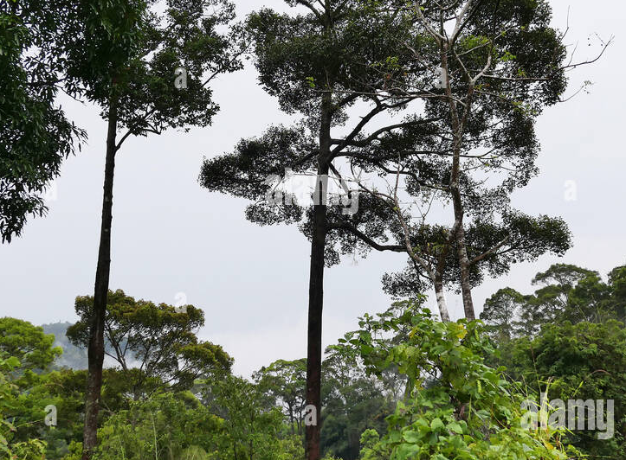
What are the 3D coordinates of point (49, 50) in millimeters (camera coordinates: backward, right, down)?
(-10235, -4431, -3026)

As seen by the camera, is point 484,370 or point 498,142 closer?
point 484,370

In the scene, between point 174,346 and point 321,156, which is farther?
point 174,346

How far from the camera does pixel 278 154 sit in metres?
13.2

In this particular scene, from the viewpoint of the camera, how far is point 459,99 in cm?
830

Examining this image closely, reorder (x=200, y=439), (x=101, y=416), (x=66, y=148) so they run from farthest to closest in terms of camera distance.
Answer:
(x=101, y=416)
(x=66, y=148)
(x=200, y=439)

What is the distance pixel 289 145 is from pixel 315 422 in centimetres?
587

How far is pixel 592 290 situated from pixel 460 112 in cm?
2003

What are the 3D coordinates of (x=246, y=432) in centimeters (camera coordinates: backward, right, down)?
(-823, -90, 275)

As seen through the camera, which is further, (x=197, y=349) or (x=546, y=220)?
(x=197, y=349)

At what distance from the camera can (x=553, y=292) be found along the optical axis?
27.0 meters

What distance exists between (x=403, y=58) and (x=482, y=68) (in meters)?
2.70

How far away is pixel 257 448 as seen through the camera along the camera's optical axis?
812 centimetres

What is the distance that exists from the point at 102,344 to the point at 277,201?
4977 millimetres

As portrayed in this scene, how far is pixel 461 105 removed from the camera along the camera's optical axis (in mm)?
10472

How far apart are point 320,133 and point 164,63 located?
134 inches

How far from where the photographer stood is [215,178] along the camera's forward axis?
13382 millimetres

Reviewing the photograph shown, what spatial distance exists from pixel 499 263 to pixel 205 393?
657 cm

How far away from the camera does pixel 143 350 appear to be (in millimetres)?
16701

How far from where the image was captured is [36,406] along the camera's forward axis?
47.4 ft

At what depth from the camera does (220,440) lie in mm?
8317

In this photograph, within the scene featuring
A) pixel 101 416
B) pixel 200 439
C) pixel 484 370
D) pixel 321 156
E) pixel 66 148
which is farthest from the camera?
pixel 101 416

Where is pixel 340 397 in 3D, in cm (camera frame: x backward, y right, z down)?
(-2244, 103, 619)
